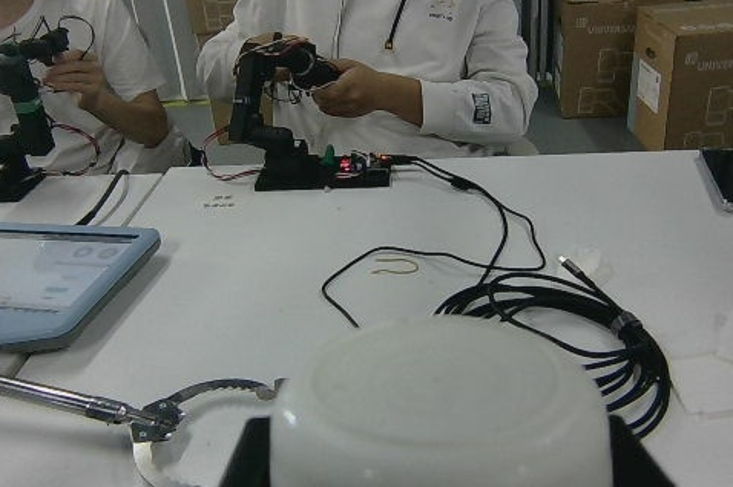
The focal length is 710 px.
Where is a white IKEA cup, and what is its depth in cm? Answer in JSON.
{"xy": [447, 437], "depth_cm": 11.2}
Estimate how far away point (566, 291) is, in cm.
75.6
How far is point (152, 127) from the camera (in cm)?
140.3
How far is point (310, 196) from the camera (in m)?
1.003
